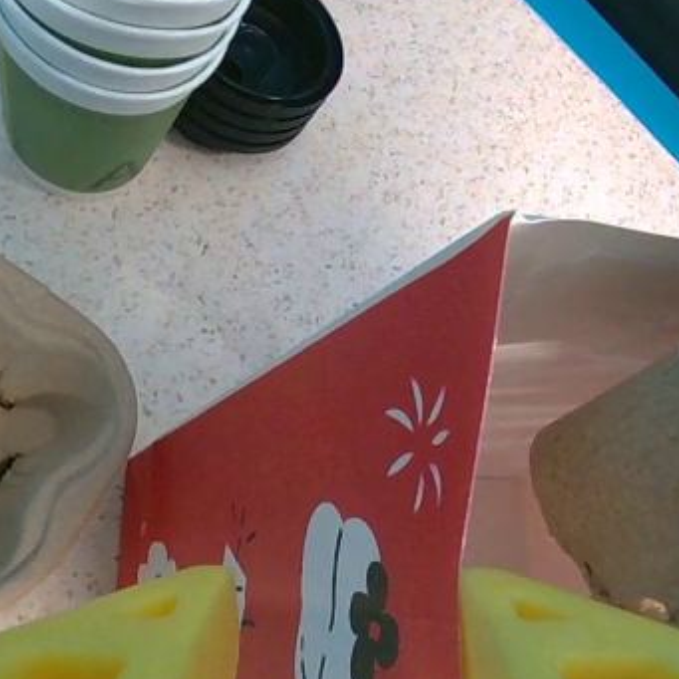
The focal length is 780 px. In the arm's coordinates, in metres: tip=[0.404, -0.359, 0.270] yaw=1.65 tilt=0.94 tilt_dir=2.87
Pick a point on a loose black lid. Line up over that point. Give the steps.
Loose black lid: at (271, 38)
Where the gripper would land: (80, 623)
Error right in the image ≈ 0.053 m
Error up in the image ≈ 0.278 m
Image right, in the arm's axes = (cos(yaw), sin(yaw)) = (cos(1.65), sin(1.65)) = (-0.079, 0.997)
Image up, in the arm's axes = (-sin(yaw), cos(yaw)) = (-0.997, -0.079)
Move = error right * image right + error up * image up = 0.053 * (-0.079, 0.997) + 0.278 * (-0.997, -0.079) = (-0.281, 0.031) m
New position = tip + move = (0.404, -0.359) + (-0.281, 0.031) = (0.123, -0.328) m
Length of the move = sqrt((-0.281)^2 + 0.031^2) = 0.283 m
Already lined up (within 0.02 m)? 0.283 >= 0.02, so no
